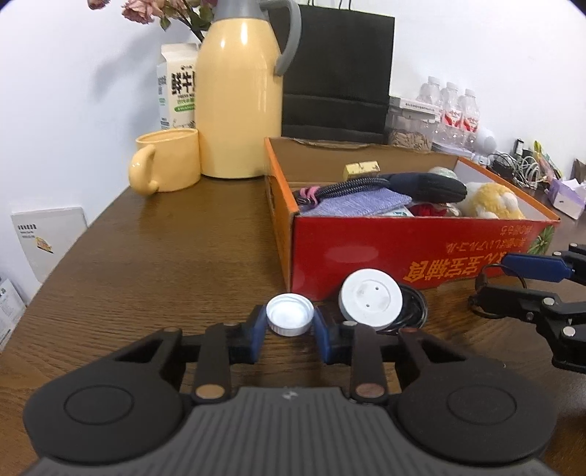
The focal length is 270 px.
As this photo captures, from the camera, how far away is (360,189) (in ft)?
0.818

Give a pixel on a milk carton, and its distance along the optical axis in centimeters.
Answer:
(175, 87), 38.4 centimeters

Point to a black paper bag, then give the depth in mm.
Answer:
(337, 73), 454 mm

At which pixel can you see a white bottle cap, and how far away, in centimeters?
(289, 314), 16.1 centimeters

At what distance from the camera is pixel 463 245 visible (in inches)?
7.28

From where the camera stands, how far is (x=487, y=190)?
23.7 cm

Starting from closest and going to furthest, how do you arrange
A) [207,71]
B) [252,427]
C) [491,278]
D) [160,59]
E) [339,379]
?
[252,427] < [339,379] < [491,278] < [207,71] < [160,59]

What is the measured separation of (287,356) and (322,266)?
6.1 cm

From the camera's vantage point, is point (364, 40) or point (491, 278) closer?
point (491, 278)

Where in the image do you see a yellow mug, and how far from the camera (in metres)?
[164,161], 0.333 metres

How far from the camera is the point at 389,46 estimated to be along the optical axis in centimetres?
41.1

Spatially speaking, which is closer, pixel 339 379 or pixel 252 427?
pixel 252 427

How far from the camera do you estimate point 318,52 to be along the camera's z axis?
0.432 meters

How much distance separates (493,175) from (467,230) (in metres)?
0.240

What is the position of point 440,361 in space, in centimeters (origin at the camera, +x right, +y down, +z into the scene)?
(5.0, 4.0, 7.7)

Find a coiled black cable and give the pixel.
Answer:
(415, 309)

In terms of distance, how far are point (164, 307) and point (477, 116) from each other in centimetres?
80.4

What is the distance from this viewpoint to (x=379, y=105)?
484 mm

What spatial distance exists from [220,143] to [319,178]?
15.3 cm

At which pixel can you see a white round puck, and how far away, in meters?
(370, 298), 0.162 meters

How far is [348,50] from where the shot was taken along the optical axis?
427mm

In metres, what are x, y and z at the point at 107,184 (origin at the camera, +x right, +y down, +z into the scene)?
(-0.518, -0.169, 0.635)

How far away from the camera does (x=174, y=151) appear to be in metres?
0.335
